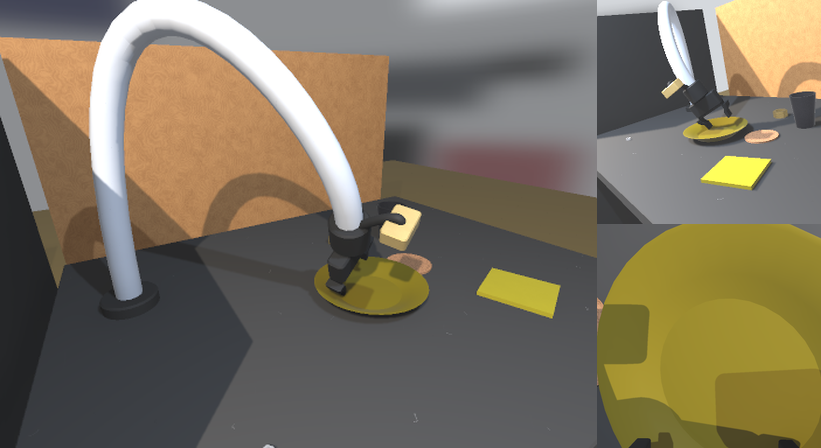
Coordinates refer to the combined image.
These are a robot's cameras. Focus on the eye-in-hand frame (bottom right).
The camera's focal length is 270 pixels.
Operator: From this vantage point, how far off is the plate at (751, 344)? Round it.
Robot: 0.15 m
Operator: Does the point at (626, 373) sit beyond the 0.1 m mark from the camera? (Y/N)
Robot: Y
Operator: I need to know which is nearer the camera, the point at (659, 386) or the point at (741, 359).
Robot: the point at (741, 359)
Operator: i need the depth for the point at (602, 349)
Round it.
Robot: 0.19 m
